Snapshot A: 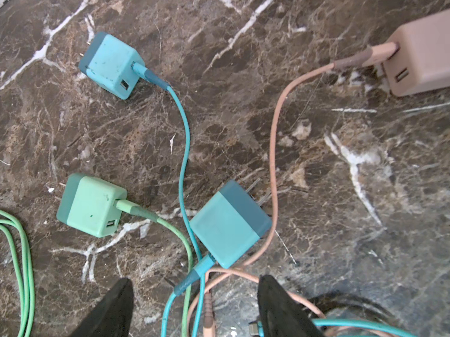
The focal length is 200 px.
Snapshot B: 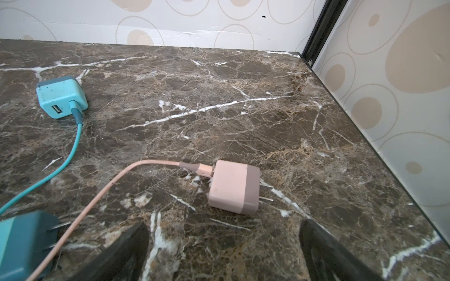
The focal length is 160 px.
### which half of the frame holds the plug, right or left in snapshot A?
Left.

